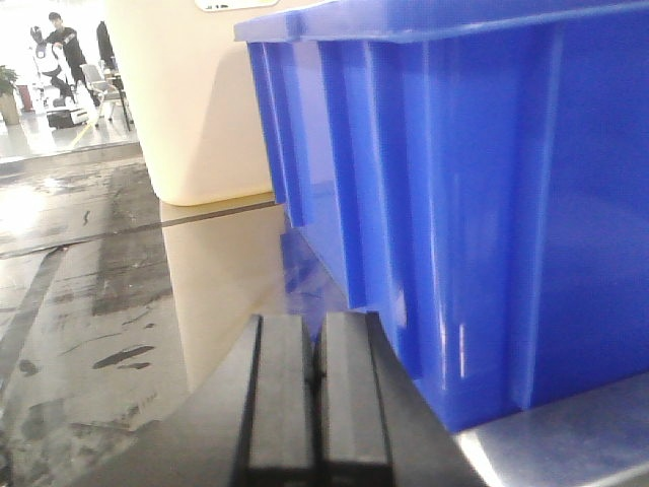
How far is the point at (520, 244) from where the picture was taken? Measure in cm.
17.6 centimetres from the camera.
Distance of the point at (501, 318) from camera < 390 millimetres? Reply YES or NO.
YES.
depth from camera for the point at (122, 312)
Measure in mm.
339 millimetres from the camera.
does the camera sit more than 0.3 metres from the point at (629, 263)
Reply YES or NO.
NO.
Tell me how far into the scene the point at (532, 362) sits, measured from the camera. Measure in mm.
It's 193 millimetres away.
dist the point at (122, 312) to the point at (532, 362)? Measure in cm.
Estimated: 25.8 centimetres.
